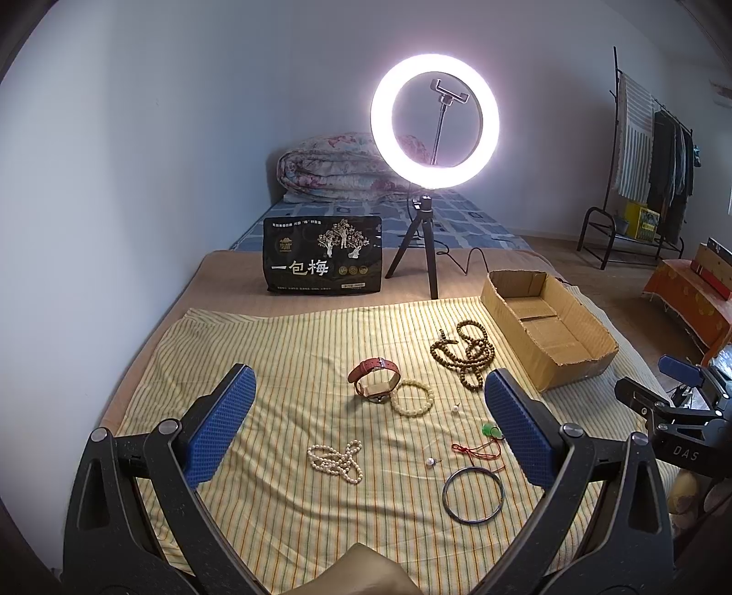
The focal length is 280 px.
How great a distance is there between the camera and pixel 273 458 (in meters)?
0.264

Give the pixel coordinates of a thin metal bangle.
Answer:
(474, 494)

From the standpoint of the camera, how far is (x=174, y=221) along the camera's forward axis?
1.675ft

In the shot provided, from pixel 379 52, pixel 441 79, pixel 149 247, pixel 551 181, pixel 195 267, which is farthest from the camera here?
pixel 551 181

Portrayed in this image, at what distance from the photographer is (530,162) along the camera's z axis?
5.289ft

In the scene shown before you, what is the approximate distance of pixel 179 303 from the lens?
505 millimetres

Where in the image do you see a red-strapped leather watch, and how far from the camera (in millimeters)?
[375, 380], 373 millimeters

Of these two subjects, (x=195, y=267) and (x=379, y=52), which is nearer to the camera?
(x=195, y=267)

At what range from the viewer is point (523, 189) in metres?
1.722

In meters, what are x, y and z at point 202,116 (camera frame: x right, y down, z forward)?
(-0.429, -0.453, 0.543)

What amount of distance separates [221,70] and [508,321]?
0.975 m

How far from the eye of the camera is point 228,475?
23.6 cm

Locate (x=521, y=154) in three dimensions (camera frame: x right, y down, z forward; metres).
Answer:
(1.078, -0.937, 1.586)

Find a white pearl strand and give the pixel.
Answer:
[336,461]

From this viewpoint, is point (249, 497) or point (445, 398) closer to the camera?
point (249, 497)

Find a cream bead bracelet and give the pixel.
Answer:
(412, 399)

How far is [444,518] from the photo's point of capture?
205 millimetres

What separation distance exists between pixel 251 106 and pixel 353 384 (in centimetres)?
104.9

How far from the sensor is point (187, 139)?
50.2 centimetres

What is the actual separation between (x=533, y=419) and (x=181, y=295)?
679 mm

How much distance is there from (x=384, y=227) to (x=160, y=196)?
0.710m
